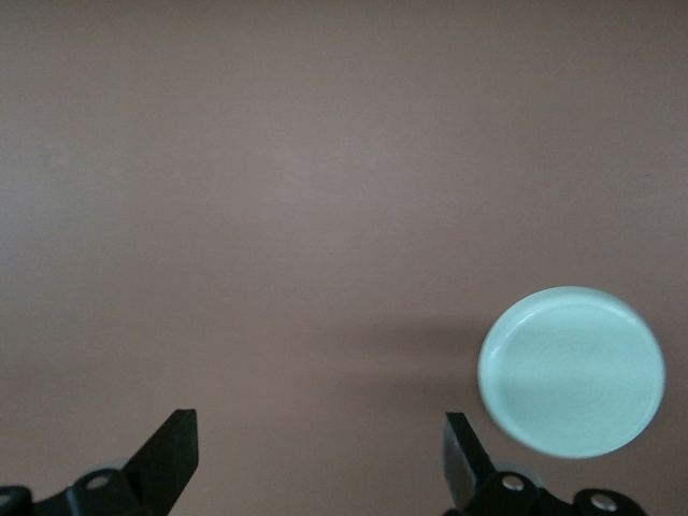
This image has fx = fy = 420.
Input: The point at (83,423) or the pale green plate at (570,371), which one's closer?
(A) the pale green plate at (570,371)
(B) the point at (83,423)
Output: A
